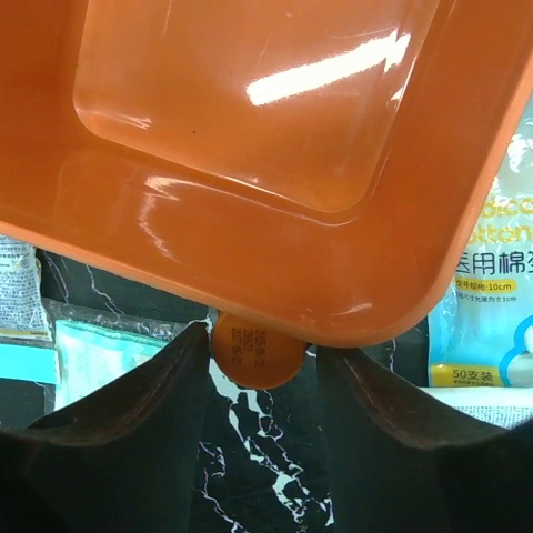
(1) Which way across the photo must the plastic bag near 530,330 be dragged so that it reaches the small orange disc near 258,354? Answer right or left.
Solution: Left
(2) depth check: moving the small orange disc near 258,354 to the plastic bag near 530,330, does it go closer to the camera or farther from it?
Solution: Farther
